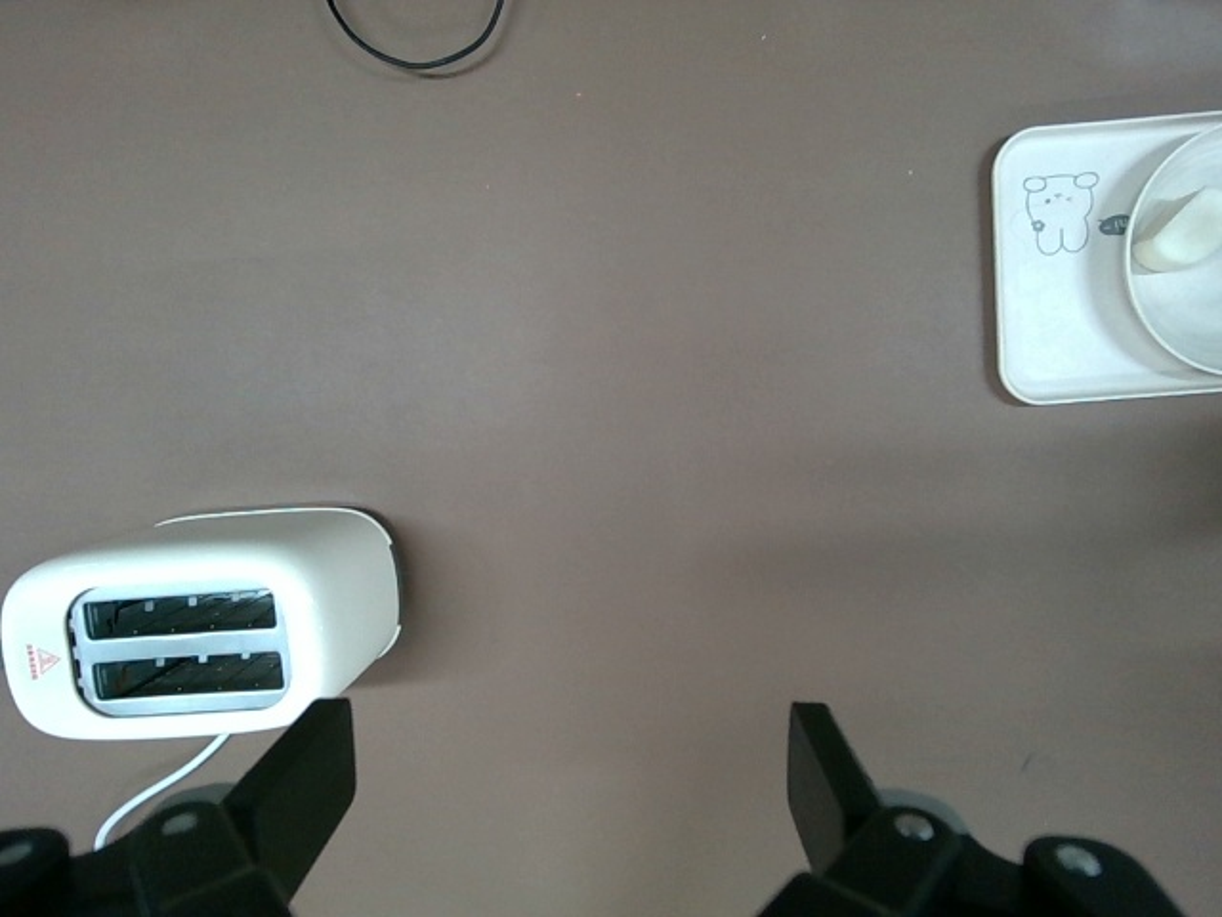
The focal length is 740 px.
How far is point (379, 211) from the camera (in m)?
0.608
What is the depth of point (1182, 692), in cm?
63.0
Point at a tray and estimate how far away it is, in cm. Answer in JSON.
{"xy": [1075, 342], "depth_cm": 60.4}
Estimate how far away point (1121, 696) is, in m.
0.632
